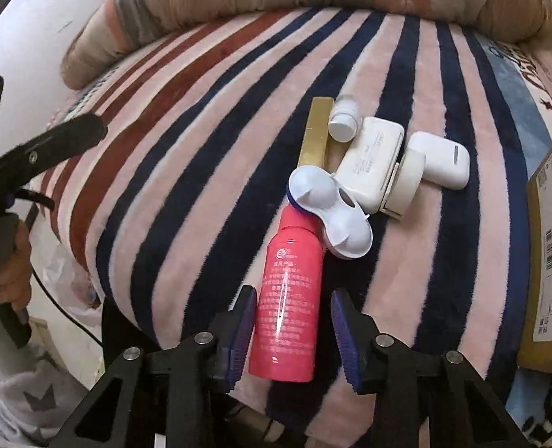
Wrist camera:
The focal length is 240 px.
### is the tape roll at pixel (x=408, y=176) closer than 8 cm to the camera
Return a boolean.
False

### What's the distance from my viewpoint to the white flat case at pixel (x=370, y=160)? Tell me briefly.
I'd say 15.2 cm.

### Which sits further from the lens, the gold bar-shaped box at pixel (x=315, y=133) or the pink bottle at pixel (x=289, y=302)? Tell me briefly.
Looks like the gold bar-shaped box.

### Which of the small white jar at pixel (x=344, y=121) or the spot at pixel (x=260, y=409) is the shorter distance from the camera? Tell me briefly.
Pretty sure it's the spot at pixel (x=260, y=409).

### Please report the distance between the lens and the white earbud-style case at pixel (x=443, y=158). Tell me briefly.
Maybe 13.7 cm.

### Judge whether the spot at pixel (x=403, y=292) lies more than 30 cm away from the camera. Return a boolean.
False

